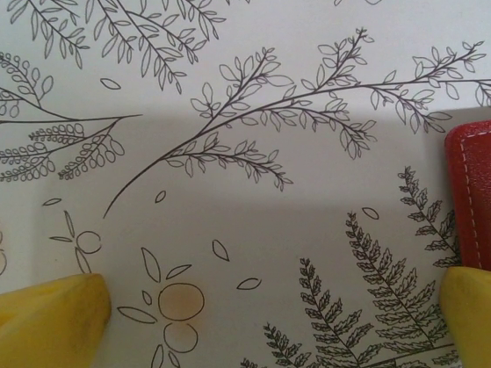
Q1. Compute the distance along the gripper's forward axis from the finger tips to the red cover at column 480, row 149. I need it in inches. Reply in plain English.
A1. The approach-axis offset between the TCP and the red cover at column 480, row 149 is 0.4 inches.

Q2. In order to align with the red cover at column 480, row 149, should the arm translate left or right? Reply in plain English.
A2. Relative to the gripper, the red cover at column 480, row 149 is on the right.

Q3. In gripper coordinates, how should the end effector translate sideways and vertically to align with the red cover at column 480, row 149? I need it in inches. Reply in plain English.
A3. In the tool frame, pointing the fingers straight at the red cover at column 480, row 149 calls for a shift of 2.1 inches right and 1.4 inches up.

